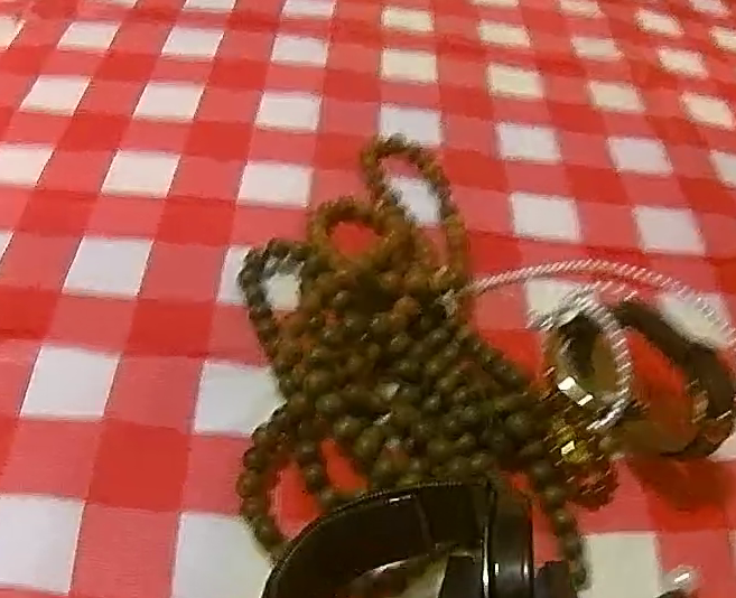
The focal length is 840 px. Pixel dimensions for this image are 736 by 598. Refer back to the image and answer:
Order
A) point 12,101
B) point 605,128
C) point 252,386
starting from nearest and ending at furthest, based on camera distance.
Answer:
point 252,386, point 12,101, point 605,128

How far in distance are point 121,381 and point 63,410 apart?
20mm

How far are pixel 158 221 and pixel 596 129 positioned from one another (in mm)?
210

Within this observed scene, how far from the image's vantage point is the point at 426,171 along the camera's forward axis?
0.34 m

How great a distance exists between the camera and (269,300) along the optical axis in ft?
0.91

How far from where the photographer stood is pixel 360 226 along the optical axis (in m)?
0.31

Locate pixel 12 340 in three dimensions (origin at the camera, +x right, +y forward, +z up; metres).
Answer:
(-0.115, 0.252, -0.011)

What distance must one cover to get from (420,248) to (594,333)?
7.1cm

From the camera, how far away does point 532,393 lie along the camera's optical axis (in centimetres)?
24.1

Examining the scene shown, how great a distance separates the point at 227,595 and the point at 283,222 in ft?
0.49

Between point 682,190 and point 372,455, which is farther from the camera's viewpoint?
point 682,190

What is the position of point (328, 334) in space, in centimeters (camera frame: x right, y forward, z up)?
(-1.1, 24.2, -1.0)

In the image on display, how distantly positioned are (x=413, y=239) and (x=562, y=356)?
6.9cm

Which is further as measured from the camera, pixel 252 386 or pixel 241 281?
pixel 241 281

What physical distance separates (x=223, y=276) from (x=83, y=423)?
0.07m

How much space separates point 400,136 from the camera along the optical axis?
361 mm

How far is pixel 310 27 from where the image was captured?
1.382 ft

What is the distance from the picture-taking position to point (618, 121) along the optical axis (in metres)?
0.39

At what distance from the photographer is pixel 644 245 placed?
32.6 cm

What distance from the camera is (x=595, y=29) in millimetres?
469

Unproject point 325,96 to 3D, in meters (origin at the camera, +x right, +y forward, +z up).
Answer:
(-0.021, 0.375, 0.092)

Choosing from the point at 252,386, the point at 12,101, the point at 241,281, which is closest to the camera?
the point at 252,386

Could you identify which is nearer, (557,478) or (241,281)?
(557,478)
